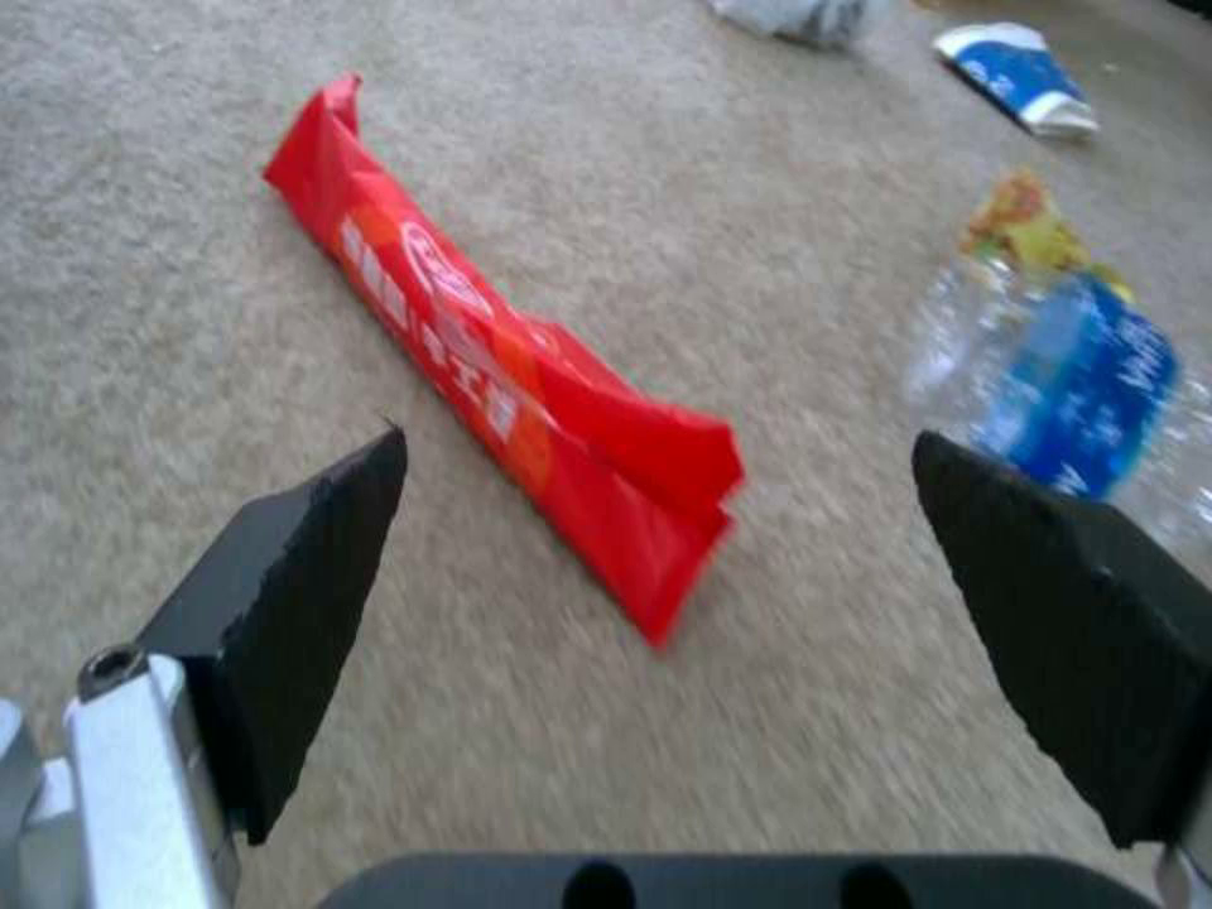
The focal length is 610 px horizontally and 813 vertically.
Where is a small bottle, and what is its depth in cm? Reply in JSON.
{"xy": [1075, 380], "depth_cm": 22.9}
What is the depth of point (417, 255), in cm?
21.3
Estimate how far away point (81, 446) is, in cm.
19.1
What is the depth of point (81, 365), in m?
0.207
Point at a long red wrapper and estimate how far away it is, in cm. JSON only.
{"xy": [506, 380], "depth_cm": 19.6}
